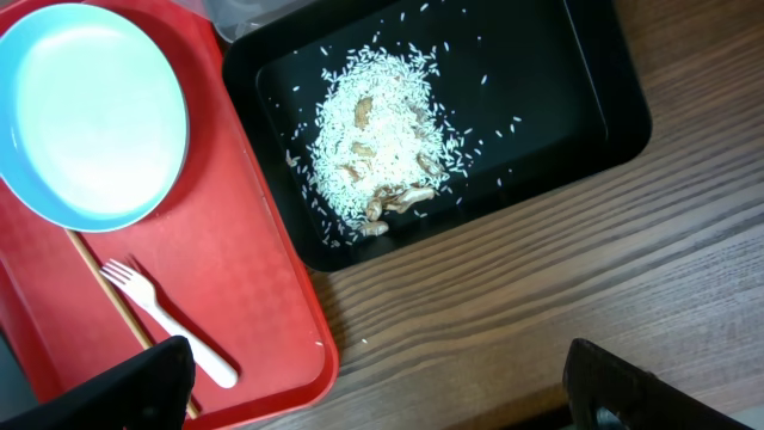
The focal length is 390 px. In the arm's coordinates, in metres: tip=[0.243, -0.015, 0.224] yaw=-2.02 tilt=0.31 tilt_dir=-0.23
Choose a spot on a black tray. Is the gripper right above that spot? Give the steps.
Black tray: at (550, 54)
Where the gripper would land: (399, 221)
Offset right in the picture ≈ 0.115 m
Offset up in the picture ≈ 0.132 m
Picture right, in the arm's axes = (cos(yaw), sin(yaw)) = (cos(-2.02), sin(-2.02)) = (-0.434, -0.901)
Picture up, in the arm's axes = (-sin(yaw), cos(yaw)) = (0.901, -0.434)
Move = offset right · picture right + offset up · picture up = 0.115 · (-0.434, -0.901) + 0.132 · (0.901, -0.434) = (0.069, -0.161) m
Goal = tip + move = (0.243, -0.015) + (0.069, -0.161) = (0.312, -0.176) m
Length of the move = √(0.069² + (-0.161)²) = 0.175 m
Lined up (within 0.02 m)? 0.175 ≥ 0.02, so no
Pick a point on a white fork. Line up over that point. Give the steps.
White fork: at (125, 278)
Where the gripper would land: (399, 221)
Offset right in the picture ≈ -0.250 m
Offset up in the picture ≈ -0.058 m
Picture right, in the arm's axes = (cos(yaw), sin(yaw)) = (cos(-2.02), sin(-2.02)) = (-0.434, -0.901)
Picture up, in the arm's axes = (-sin(yaw), cos(yaw)) = (0.901, -0.434)
Move = offset right · picture right + offset up · picture up = -0.250 · (-0.434, -0.901) + (-0.058) · (0.901, -0.434) = (0.056, 0.250) m
Goal = tip + move = (0.243, -0.015) + (0.056, 0.250) = (0.299, 0.235) m
Length of the move = √(0.056² + 0.250²) = 0.256 m
Lined up before moving (within 0.02 m)? 0.256 ≥ 0.02, so no
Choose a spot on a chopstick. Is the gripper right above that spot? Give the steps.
Chopstick: at (91, 263)
Where the gripper would land: (399, 221)
Offset right in the picture ≈ -0.284 m
Offset up in the picture ≈ -0.045 m
Picture right, in the arm's axes = (cos(yaw), sin(yaw)) = (cos(-2.02), sin(-2.02)) = (-0.434, -0.901)
Picture up, in the arm's axes = (-sin(yaw), cos(yaw)) = (0.901, -0.434)
Move = offset right · picture right + offset up · picture up = -0.284 · (-0.434, -0.901) + (-0.045) · (0.901, -0.434) = (0.083, 0.275) m
Goal = tip + move = (0.243, -0.015) + (0.083, 0.275) = (0.326, 0.260) m
Length of the move = √(0.083² + 0.275²) = 0.287 m
Lined up (within 0.02 m)? 0.287 ≥ 0.02, so no
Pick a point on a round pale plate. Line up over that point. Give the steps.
Round pale plate: at (93, 117)
Where the gripper would land: (399, 221)
Offset right in the picture ≈ -0.266 m
Offset up in the picture ≈ 0.087 m
Picture right, in the arm's axes = (cos(yaw), sin(yaw)) = (cos(-2.02), sin(-2.02)) = (-0.434, -0.901)
Picture up, in the arm's axes = (-sin(yaw), cos(yaw)) = (0.901, -0.434)
Move = offset right · picture right + offset up · picture up = -0.266 · (-0.434, -0.901) + 0.087 · (0.901, -0.434) = (0.194, 0.202) m
Goal = tip + move = (0.243, -0.015) + (0.194, 0.202) = (0.437, 0.187) m
Length of the move = √(0.194² + 0.202²) = 0.280 m
Lined up before moving (within 0.02 m)? 0.280 ≥ 0.02, so no
